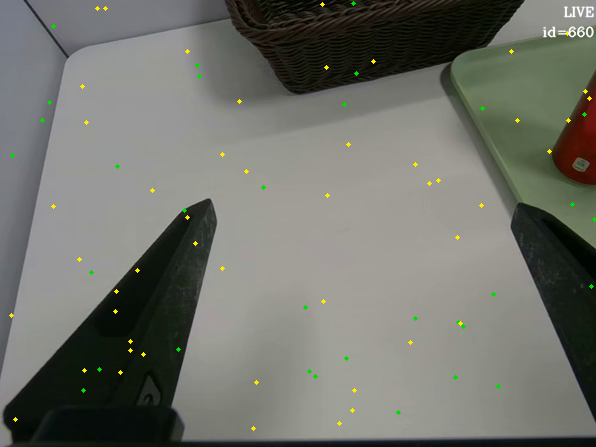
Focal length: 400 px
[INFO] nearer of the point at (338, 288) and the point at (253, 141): point at (338, 288)
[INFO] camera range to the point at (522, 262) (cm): 29.8
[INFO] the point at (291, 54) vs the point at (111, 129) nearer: point at (291, 54)
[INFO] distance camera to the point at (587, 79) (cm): 38.2
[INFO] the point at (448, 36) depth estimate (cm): 38.0
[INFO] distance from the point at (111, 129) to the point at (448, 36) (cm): 36.2
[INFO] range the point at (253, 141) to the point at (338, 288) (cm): 18.0
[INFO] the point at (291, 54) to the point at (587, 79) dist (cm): 30.3
